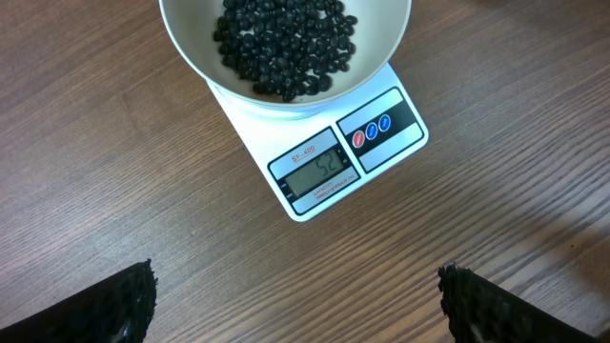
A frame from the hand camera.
With 35 cm more along my pointing direction, would I still be short of the grey display located at <319, 170>? Yes or no?
=> No.
distance from fingertips to the round plain white bowl located at <186, 43>? No need to be exact. Tell me briefly.
=> About 19 cm.
Do I correct left or right to get aligned with the grey display located at <319, 170>? Tell me briefly.
=> That's right.
